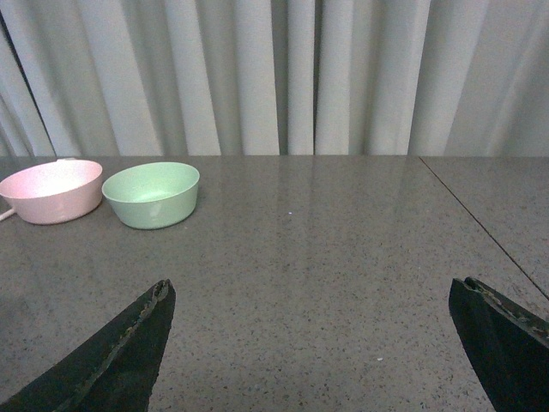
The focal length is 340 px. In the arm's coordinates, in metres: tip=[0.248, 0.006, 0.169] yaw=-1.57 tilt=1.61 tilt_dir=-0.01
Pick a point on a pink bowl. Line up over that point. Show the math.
Pink bowl: pixel (54, 203)
Going straight down, the gripper lands: below the image
Offset right in the image ≈ -0.275 m
Offset up in the image ≈ 0.283 m
Image right, in the arm's axes = (cos(yaw), sin(yaw)) = (cos(-1.57), sin(-1.57)) = (0.001, -1.000)
Image up, in the arm's axes = (-sin(yaw), cos(yaw)) = (1.000, 0.001)
Move = offset right · image right + offset up · image up = -0.275 · (0.001, -1.000) + 0.283 · (1.000, 0.001) = (0.283, 0.275) m
Goal = tip + move = (0.248, 0.006) + (0.283, 0.275) = (0.531, 0.281) m
Length of the move = √(0.283² + 0.275²) = 0.395 m
Lined up before the move (within 0.02 m)? 0.395 ≥ 0.02, so no
